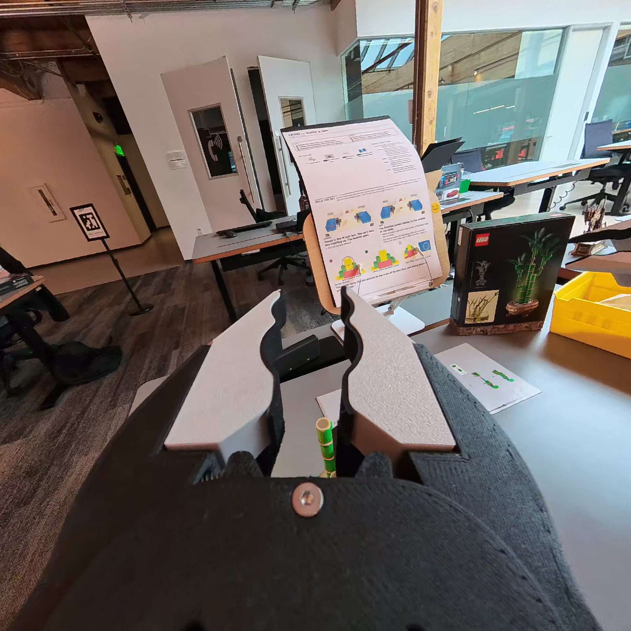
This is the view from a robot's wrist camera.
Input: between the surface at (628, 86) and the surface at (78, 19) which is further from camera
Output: surface at (628, 86)
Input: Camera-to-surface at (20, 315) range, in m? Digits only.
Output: 1.71
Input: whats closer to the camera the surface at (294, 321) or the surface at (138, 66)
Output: surface at (294, 321)
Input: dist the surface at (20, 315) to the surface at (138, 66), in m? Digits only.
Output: 3.41
